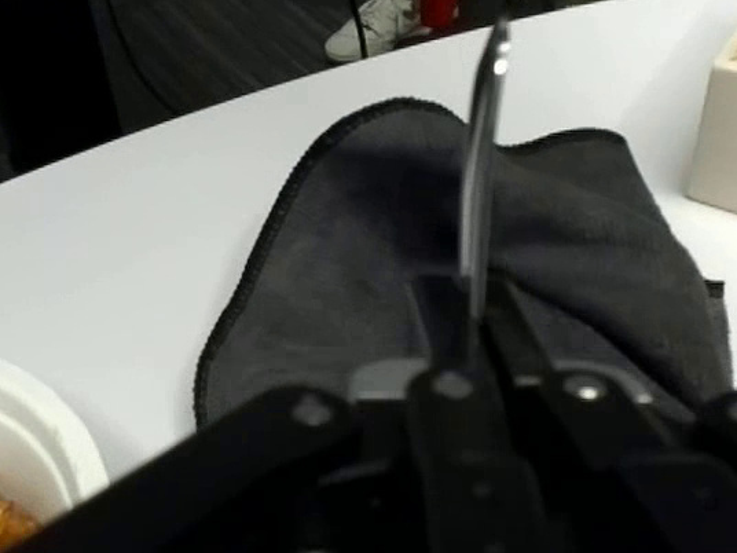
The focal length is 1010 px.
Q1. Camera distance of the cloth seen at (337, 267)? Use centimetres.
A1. 34.5 centimetres.

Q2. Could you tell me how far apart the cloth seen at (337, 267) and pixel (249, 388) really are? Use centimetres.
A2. 6.3 centimetres.

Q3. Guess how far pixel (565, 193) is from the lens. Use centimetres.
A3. 32.0 centimetres.

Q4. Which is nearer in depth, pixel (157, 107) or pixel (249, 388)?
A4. Pixel (249, 388).

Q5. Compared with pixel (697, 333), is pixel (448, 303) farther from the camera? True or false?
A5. False.

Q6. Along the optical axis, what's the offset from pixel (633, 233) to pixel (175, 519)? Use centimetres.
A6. -21.6 centimetres.

